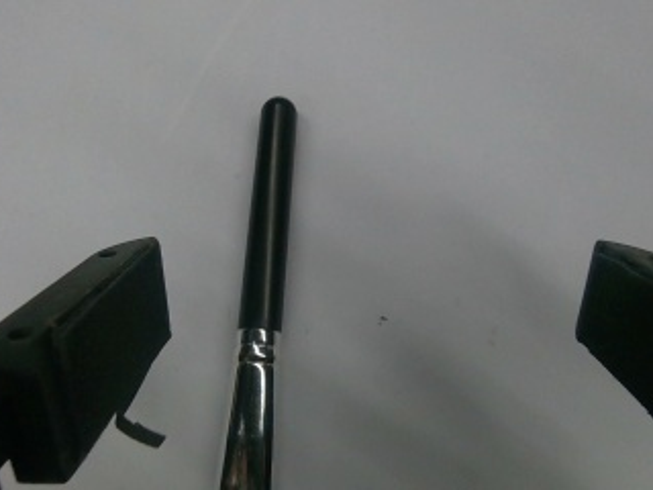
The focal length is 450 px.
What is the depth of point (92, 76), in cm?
14.8
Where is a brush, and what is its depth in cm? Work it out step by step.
Pixel: (264, 254)
Opposite edges: (241, 293), (282, 295)
Apparent span = sqrt((282 - 241)^2 + (295 - 293)^2) = 41 px
Physical span: about 1.1 cm
Distance = focal length * physical span / apparent span = 450 * 1.1 / 41 = 12.1 cm
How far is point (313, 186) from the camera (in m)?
0.142
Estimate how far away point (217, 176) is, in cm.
14.0
